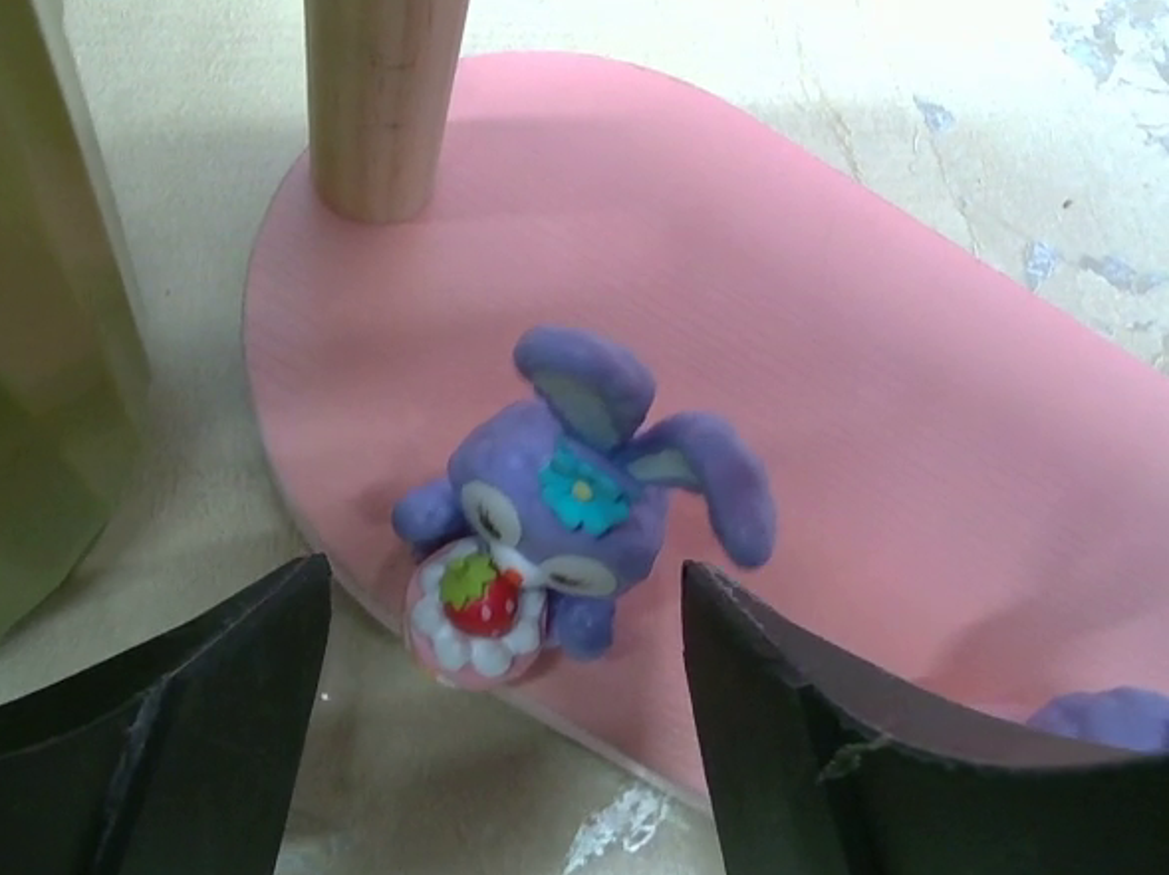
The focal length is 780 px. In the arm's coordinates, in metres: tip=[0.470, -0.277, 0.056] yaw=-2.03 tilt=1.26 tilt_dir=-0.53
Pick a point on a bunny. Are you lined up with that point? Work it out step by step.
Bunny: pixel (584, 502)
Going straight down, the gripper lands at: (503, 572)
Gap right in the picture ≈ 0.003 m
Gap up in the picture ≈ 0.000 m
Picture right, in the arm's axes = (cos(yaw), sin(yaw)) = (cos(-2.03), sin(-2.03)) = (-0.443, -0.896)
Picture up, in the arm's axes = (-sin(yaw), cos(yaw)) = (0.896, -0.443)
Move = gap right × picture right + gap up × picture up = 0.003 × (-0.443, -0.896) + 0.000 × (0.896, -0.443) = (-0.001, -0.003) m
Target = tip + move = (0.470, -0.277) + (-0.001, -0.003) = (0.469, -0.280) m
Length of the move = √((-0.001)² + (-0.003)²) = 0.003 m
Lined up (within 0.02 m)? 0.003 < 0.02, so yes
